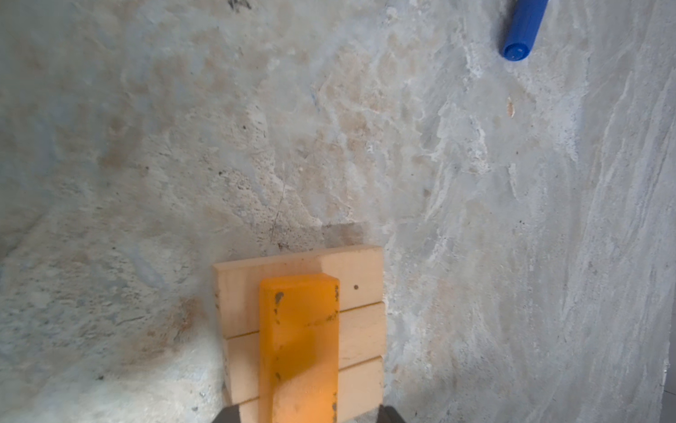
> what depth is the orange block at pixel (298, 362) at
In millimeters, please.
104 mm
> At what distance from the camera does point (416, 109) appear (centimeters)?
17.2 cm
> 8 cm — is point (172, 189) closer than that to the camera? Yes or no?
No
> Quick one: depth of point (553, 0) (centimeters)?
23.5 cm
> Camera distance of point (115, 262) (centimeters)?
9.8 cm
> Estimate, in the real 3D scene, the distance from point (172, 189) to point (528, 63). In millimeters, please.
232 mm
